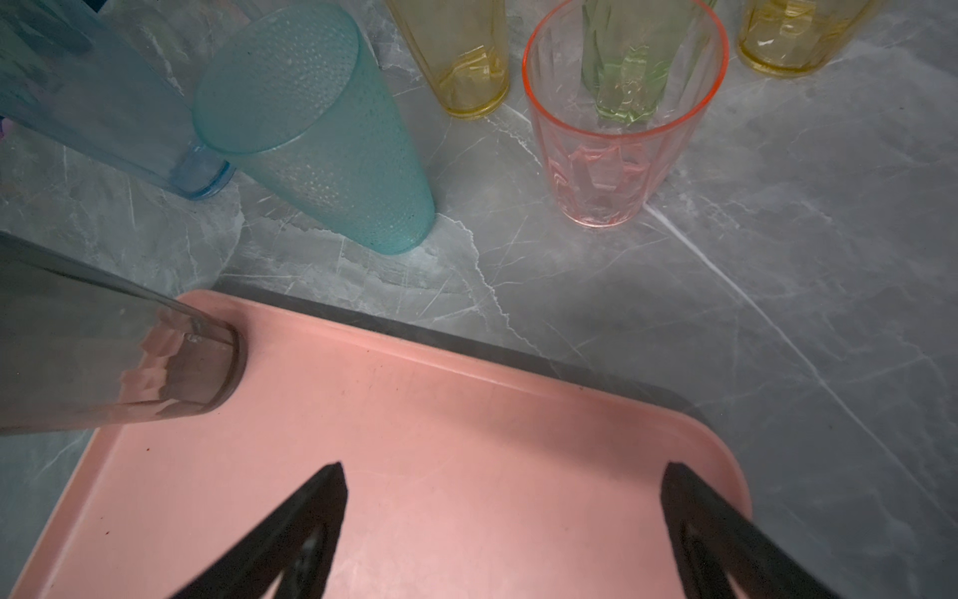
Operator: What's the length of the vector from the tray near (503, 466) to the teal tumbler near (297, 142)? Report lengths in m.
Robot: Straight line: 0.172 metres.
Operator: In this image, is the teal tumbler near (297, 142) narrower than 0.2 metres?
Robot: yes
Operator: I'm trying to figure out if the tray or the teal tumbler near (297, 142) is closer to the camera. Which?
Robot: The teal tumbler, it seems.
